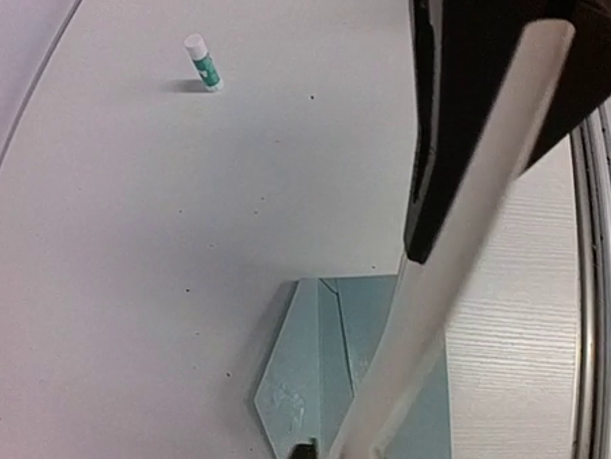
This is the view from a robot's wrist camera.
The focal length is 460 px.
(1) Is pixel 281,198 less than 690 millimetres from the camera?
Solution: yes
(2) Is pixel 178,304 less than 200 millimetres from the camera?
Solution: no
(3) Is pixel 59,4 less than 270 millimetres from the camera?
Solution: no
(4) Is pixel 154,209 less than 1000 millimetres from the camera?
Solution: yes
